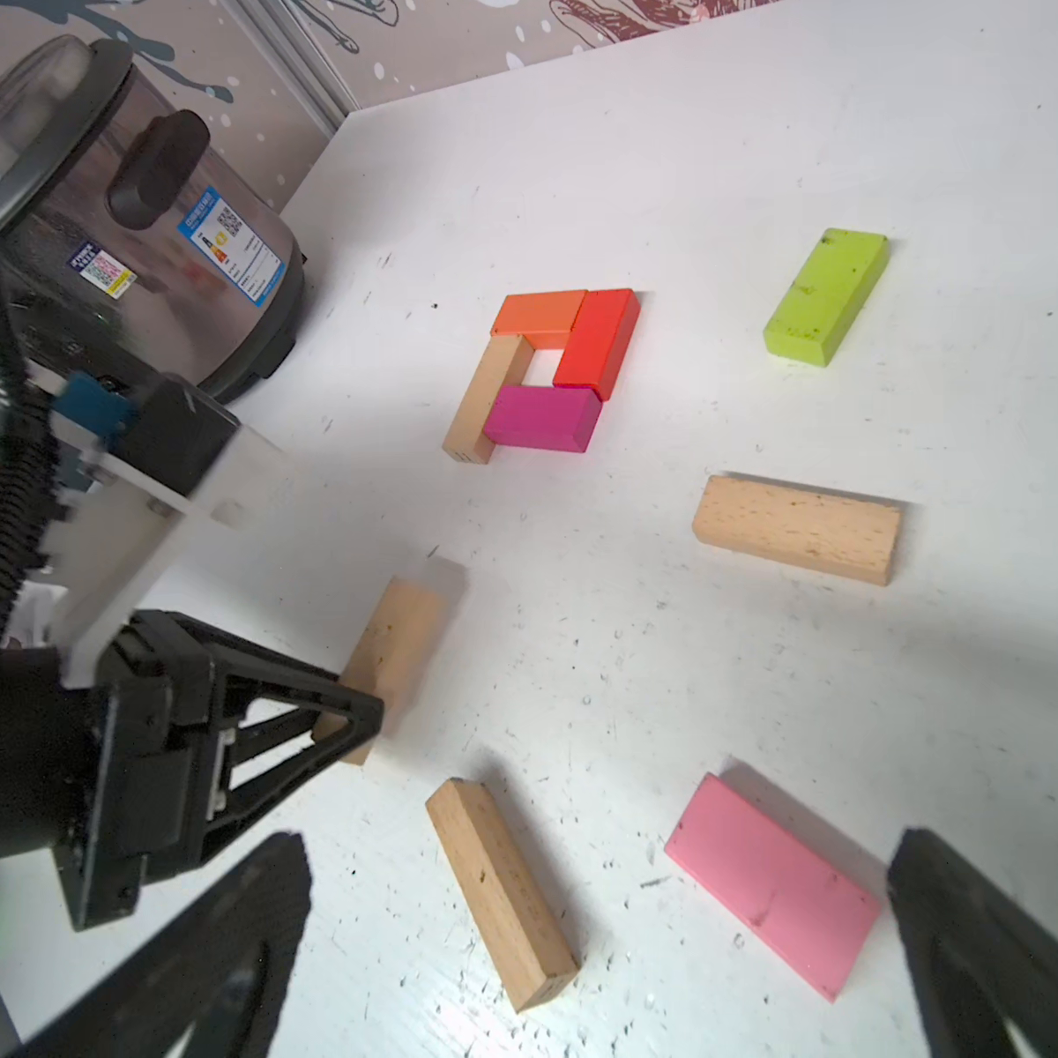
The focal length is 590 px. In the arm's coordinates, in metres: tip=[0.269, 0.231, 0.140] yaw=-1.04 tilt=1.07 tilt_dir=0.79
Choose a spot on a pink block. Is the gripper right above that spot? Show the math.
Pink block: pixel (795, 901)
Spot straight below the gripper: (758, 889)
Gap right in the picture ≈ 0.010 m
Gap up in the picture ≈ -0.002 m
Picture right, in the arm's axes = (cos(yaw), sin(yaw)) = (cos(-1.04), sin(-1.04)) = (0.506, -0.862)
Picture up, in the arm's axes = (-sin(yaw), cos(yaw)) = (0.862, 0.506)
Move = gap right · picture right + gap up · picture up = 0.010 · (0.506, -0.862) + (-0.002) · (0.862, 0.506) = (0.003, -0.010) m
New position = tip + move = (0.269, 0.231) + (0.003, -0.010) = (0.272, 0.221) m
Length of the move = √(0.003² + (-0.010)²) = 0.010 m
Lined up (within 0.02 m)? 0.010 < 0.02, so yes
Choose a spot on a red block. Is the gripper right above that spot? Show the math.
Red block: pixel (590, 365)
Spot straight below the gripper: (758, 889)
Gap right in the picture ≈ -0.057 m
Gap up in the picture ≈ 0.223 m
Picture right, in the arm's axes = (cos(yaw), sin(yaw)) = (cos(-1.04), sin(-1.04)) = (0.506, -0.862)
Picture up, in the arm's axes = (-sin(yaw), cos(yaw)) = (0.862, 0.506)
Move = gap right · picture right + gap up · picture up = -0.057 · (0.506, -0.862) + 0.223 · (0.862, 0.506) = (0.163, 0.162) m
New position = tip + move = (0.269, 0.231) + (0.163, 0.162) = (0.432, 0.393) m
Length of the move = √(0.163² + 0.162²) = 0.230 m
Lined up (within 0.02 m)? 0.230 ≥ 0.02, so no
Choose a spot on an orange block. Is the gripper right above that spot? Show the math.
Orange block: pixel (537, 317)
Spot straight below the gripper: (758, 889)
Gap right in the picture ≈ -0.092 m
Gap up in the picture ≈ 0.271 m
Picture right, in the arm's axes = (cos(yaw), sin(yaw)) = (cos(-1.04), sin(-1.04)) = (0.506, -0.862)
Picture up, in the arm's axes = (-sin(yaw), cos(yaw)) = (0.862, 0.506)
Move = gap right · picture right + gap up · picture up = -0.092 · (0.506, -0.862) + 0.271 · (0.862, 0.506) = (0.187, 0.216) m
New position = tip + move = (0.269, 0.231) + (0.187, 0.216) = (0.456, 0.447) m
Length of the move = √(0.187² + 0.216²) = 0.286 m
Lined up (within 0.02 m)? 0.286 ≥ 0.02, so no
